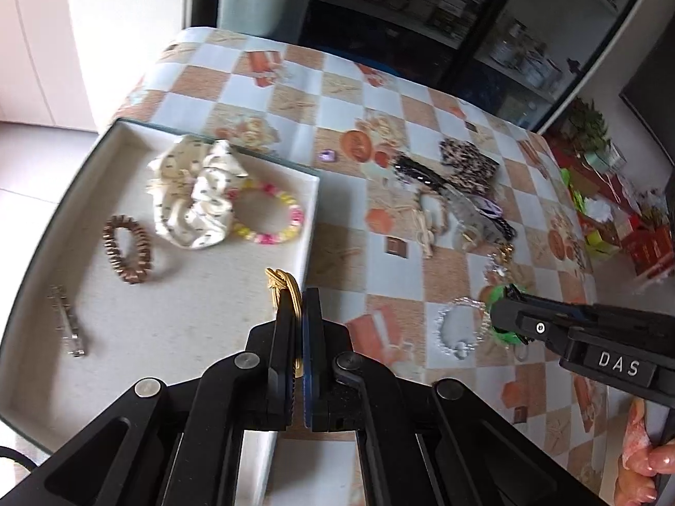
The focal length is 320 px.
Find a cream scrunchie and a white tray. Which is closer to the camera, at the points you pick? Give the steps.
Cream scrunchie: at (195, 175), depth ≈ 26.0 cm
White tray: at (192, 315), depth ≈ 23.0 cm
Depths: 23.0 < 26.0
Answer: white tray
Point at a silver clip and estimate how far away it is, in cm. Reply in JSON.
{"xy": [62, 308], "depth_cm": 19.5}
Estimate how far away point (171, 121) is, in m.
0.328
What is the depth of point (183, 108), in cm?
34.4
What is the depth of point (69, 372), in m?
0.176
